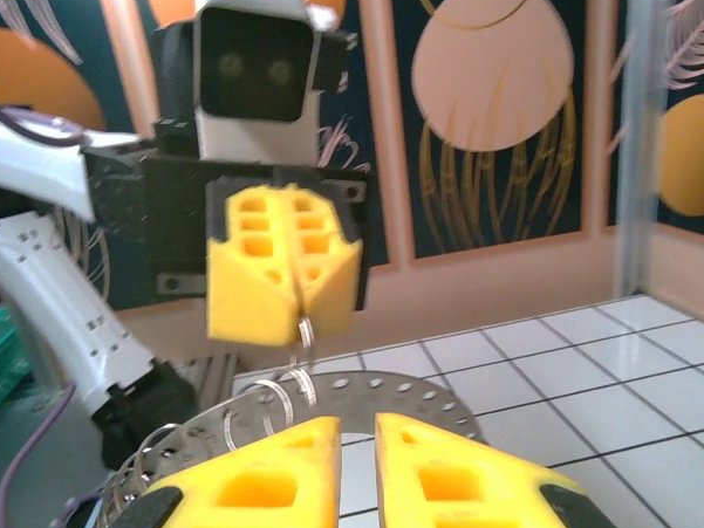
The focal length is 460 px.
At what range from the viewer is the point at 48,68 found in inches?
24.71

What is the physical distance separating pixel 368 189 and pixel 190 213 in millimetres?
82

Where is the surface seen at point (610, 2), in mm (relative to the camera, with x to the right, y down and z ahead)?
(399, -402, 713)

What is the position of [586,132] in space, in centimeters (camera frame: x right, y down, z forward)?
(38.9, -21.8, 77.0)

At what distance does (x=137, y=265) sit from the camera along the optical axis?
2.386 feet

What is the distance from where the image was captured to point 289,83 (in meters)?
0.178

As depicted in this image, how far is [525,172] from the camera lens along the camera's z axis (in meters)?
0.776

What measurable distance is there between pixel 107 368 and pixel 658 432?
1.850 ft

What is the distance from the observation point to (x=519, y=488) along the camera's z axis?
0.204ft

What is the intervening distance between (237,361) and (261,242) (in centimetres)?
67.0

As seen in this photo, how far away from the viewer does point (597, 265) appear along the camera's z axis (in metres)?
0.846

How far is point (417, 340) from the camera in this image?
748mm

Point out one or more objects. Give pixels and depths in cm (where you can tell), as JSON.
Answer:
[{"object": "keyring", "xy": [303, 333]}, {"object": "counter", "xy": [629, 381], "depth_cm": 57.7}]

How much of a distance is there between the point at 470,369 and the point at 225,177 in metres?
0.546

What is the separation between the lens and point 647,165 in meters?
0.772

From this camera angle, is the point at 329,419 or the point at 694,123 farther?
the point at 694,123

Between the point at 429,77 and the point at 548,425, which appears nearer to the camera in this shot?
the point at 548,425

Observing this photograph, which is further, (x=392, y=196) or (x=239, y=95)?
(x=392, y=196)
